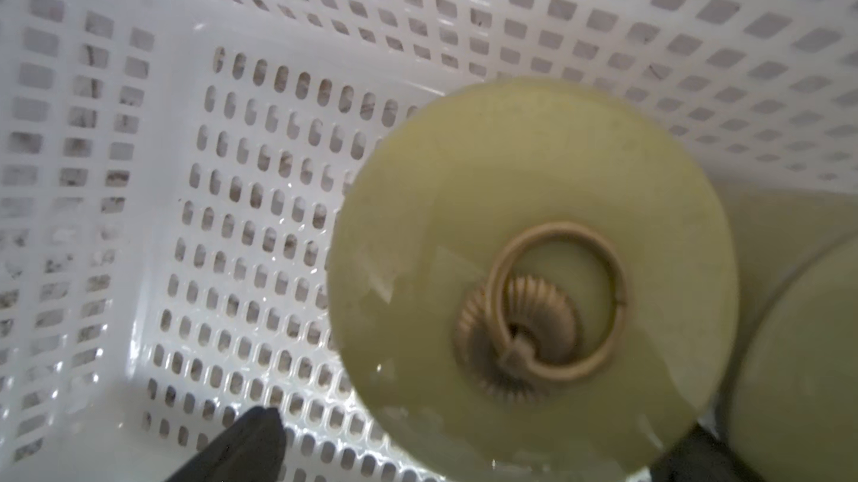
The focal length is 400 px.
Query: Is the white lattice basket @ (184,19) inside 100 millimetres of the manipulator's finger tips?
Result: No
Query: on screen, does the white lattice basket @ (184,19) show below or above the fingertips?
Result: Above
